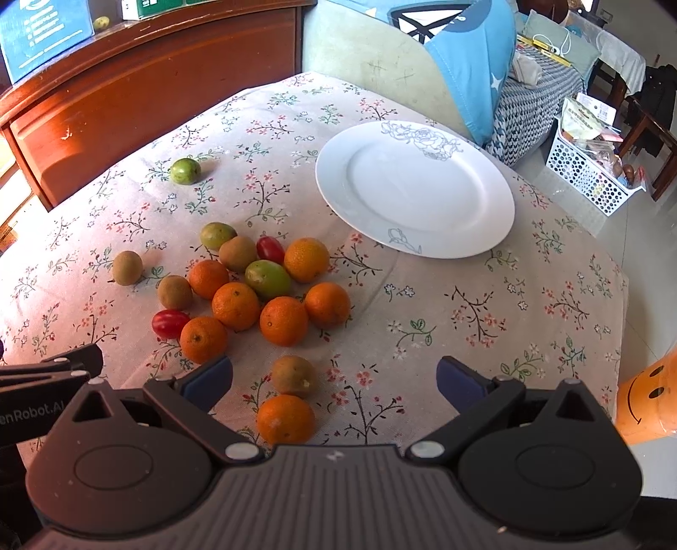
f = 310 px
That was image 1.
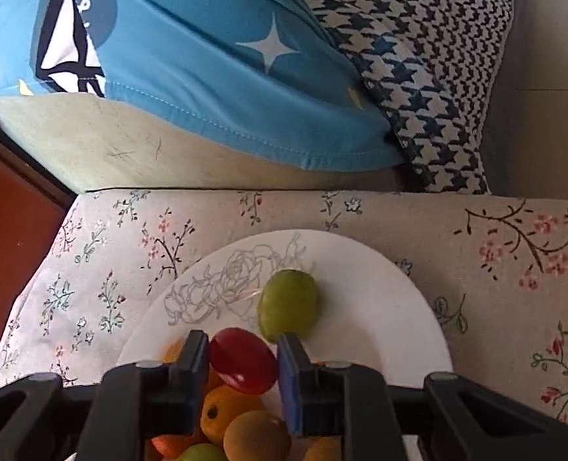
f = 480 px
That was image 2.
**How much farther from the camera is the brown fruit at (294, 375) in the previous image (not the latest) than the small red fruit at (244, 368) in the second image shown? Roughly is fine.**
4 cm.

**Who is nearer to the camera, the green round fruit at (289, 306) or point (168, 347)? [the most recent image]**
The green round fruit at (289, 306).

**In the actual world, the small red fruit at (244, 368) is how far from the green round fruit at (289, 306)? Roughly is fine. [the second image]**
About 9 cm.

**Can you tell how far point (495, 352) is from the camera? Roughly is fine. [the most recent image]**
About 18 cm.

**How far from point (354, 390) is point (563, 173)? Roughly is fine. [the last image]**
About 58 cm.

